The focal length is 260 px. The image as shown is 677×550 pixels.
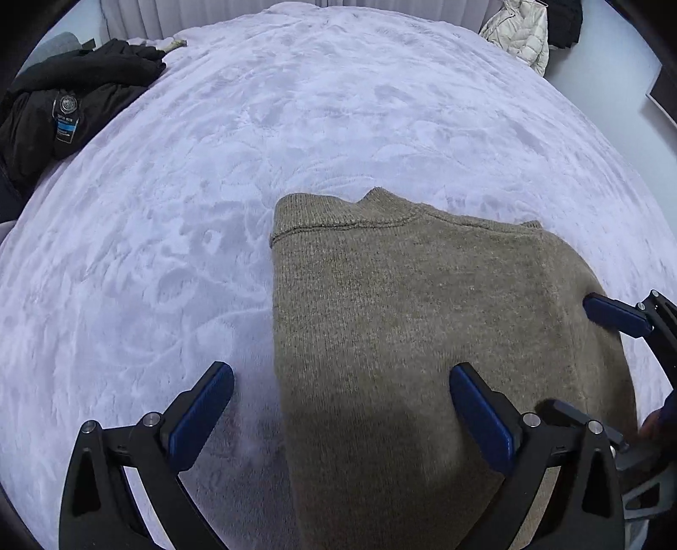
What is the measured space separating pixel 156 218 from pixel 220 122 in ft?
0.368

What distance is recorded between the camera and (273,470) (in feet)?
0.326

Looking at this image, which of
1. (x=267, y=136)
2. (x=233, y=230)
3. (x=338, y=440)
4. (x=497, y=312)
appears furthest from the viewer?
(x=267, y=136)

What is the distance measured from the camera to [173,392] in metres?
0.110

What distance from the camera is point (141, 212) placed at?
15.0 cm

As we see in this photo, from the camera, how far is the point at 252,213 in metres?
0.152

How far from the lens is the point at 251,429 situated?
107 millimetres

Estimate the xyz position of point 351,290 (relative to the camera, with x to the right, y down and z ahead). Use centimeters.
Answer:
(0.5, 0.0, 11.4)

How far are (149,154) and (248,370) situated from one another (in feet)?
0.733

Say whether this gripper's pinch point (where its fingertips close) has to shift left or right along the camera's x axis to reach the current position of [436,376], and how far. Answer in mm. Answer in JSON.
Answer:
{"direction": "right", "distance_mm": 41}

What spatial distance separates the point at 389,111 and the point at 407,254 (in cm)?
17.3

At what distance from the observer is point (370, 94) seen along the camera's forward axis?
0.217m

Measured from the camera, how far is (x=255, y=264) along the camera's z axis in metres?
0.139

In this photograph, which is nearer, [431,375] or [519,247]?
[431,375]

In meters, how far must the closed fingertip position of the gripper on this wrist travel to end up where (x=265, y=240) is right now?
0.078

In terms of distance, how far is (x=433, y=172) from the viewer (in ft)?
0.568

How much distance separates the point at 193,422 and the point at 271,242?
91 mm

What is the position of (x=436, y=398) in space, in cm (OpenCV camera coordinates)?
(4.0, 4.6, 9.8)

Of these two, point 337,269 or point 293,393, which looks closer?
point 293,393

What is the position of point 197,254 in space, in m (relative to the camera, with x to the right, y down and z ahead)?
(-0.086, -0.021, 0.139)

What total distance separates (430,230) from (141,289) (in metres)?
0.175

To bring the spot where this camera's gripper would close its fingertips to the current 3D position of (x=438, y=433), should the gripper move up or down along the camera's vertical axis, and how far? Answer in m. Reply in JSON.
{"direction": "down", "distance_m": 0.026}

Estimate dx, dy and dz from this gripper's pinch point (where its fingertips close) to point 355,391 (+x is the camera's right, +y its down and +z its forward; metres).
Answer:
(0.006, 0.005, -0.033)

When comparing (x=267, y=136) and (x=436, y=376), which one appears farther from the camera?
(x=267, y=136)

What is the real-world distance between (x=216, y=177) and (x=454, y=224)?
0.163 m

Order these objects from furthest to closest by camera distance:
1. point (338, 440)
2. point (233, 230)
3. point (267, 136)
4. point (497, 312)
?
1. point (267, 136)
2. point (233, 230)
3. point (497, 312)
4. point (338, 440)

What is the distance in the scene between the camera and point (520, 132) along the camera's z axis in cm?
20.3
